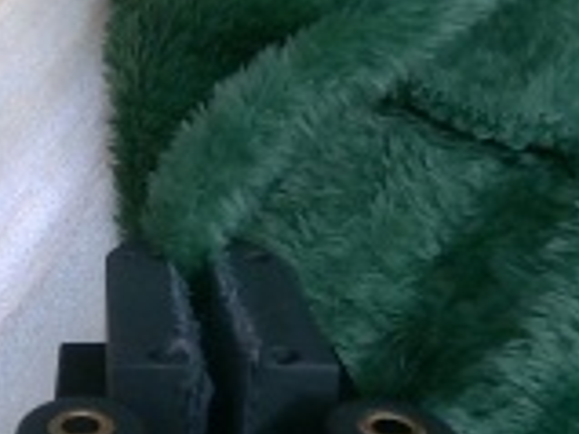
depth of the surface at (358,100) -> Maybe 91 mm.
depth of the surface at (518,300) -> Maybe 97 mm.
depth of the surface at (533,235) -> Maybe 104 mm.
depth of the surface at (406,337) -> Maybe 100 mm.
depth of the surface at (569,129) -> Maybe 112 mm.
